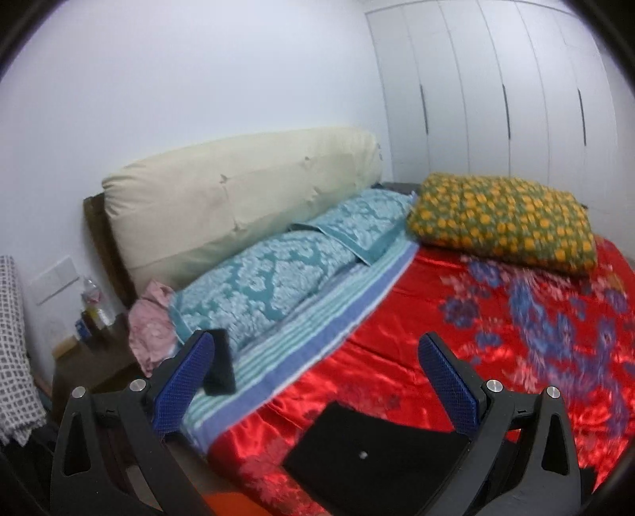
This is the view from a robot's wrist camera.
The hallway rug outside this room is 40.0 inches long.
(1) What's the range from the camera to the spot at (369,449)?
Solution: About 28.9 cm
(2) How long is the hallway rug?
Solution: 40.0 inches
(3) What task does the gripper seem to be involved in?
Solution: Tidying or making a bed
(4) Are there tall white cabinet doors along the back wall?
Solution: Yes, tall white cabinet doors line the back wall.
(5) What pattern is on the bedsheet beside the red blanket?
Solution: It has blue, teal and white stripes.
